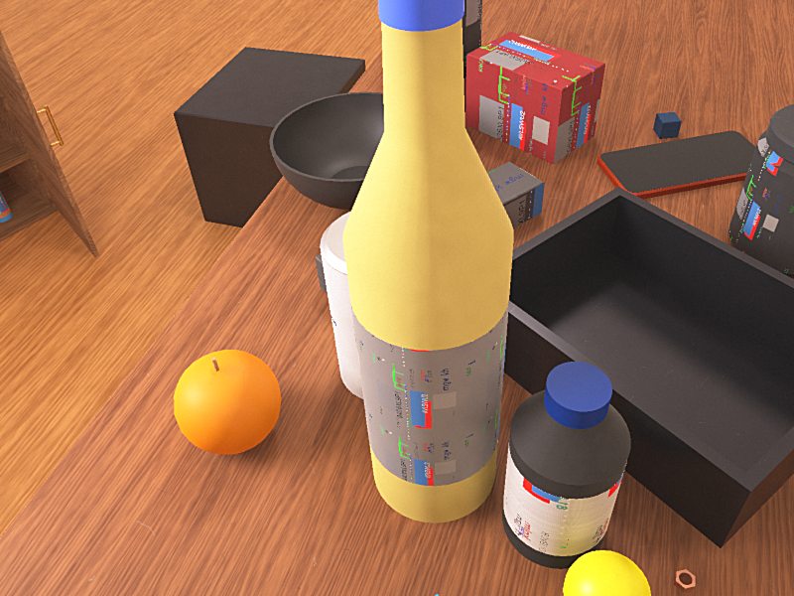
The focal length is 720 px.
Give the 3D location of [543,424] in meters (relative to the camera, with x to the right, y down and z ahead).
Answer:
(0.070, 0.060, 0.342)

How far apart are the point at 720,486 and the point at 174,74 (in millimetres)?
3001

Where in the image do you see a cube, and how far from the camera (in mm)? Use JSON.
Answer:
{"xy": [667, 125], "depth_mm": 696}

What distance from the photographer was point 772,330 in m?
0.490

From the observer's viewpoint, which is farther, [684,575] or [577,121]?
[577,121]

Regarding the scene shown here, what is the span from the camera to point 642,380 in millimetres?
485

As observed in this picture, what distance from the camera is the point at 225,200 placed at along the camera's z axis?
6.966ft

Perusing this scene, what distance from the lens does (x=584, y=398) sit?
1.075ft

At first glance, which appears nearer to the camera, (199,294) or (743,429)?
(743,429)

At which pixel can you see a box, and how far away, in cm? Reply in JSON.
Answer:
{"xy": [533, 95], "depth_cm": 65.7}

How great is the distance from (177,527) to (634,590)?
258 millimetres

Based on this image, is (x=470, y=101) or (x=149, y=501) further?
(x=470, y=101)

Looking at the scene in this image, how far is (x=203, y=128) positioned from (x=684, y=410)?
1.744 m

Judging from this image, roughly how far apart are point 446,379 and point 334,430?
16.2cm

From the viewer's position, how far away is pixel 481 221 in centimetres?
29.1

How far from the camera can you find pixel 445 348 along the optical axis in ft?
1.038

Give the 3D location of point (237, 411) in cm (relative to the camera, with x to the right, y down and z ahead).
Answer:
(-9.4, 6.7, 42.5)

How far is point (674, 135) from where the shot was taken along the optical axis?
0.704 metres

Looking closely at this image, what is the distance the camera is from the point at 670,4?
3.078 ft
